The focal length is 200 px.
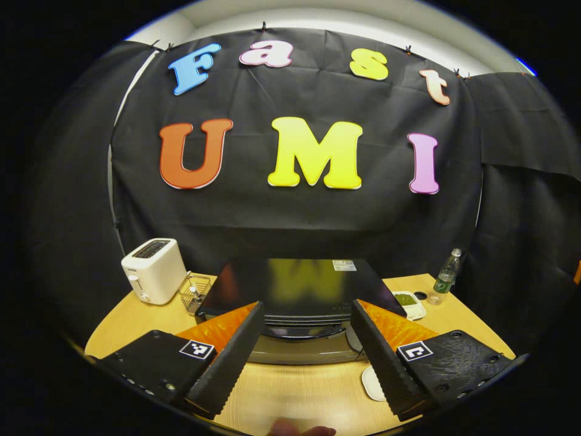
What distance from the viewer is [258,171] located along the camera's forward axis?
2.057ft

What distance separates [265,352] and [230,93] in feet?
2.812

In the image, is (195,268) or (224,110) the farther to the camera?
(195,268)

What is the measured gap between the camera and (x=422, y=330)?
7.3 centimetres

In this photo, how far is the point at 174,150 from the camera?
23.17 inches

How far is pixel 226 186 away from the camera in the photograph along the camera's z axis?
633mm

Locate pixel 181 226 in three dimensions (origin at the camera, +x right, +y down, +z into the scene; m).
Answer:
(-0.415, 0.034, 0.648)

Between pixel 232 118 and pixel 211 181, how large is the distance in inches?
10.59

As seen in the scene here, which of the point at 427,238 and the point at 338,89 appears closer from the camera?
the point at 338,89

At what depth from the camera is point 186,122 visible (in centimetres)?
57.3

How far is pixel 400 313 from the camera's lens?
202 mm

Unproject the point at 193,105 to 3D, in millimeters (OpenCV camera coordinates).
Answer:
(-389, -486, 557)

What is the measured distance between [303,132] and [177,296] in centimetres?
71.0

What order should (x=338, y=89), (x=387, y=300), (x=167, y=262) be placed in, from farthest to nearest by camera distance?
1. (x=338, y=89)
2. (x=167, y=262)
3. (x=387, y=300)

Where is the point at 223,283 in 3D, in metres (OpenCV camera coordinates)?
(-0.114, 0.121, 0.293)

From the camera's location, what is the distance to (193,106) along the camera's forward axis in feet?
1.833

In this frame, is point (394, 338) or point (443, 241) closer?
point (394, 338)

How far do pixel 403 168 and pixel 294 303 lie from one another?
0.654 meters

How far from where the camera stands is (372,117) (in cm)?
57.9

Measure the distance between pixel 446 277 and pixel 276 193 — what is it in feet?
1.969

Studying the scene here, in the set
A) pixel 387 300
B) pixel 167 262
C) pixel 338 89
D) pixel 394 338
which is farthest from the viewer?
pixel 338 89

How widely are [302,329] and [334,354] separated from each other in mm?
124

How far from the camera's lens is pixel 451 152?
56.2 cm
